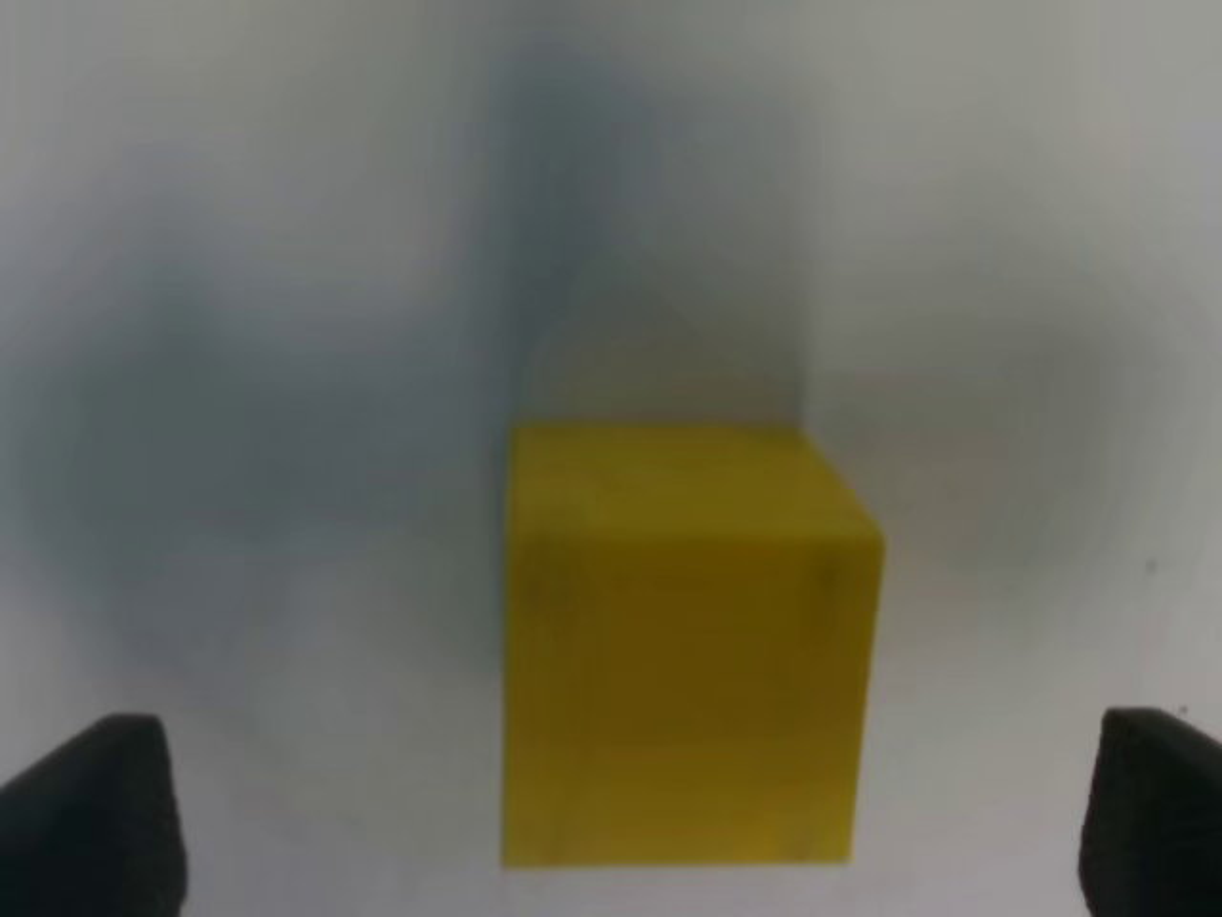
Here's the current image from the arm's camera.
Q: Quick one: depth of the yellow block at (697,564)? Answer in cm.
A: approximately 12.9cm
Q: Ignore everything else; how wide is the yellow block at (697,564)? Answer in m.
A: approximately 0.041m
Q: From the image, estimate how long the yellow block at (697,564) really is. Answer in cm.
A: approximately 6.0cm
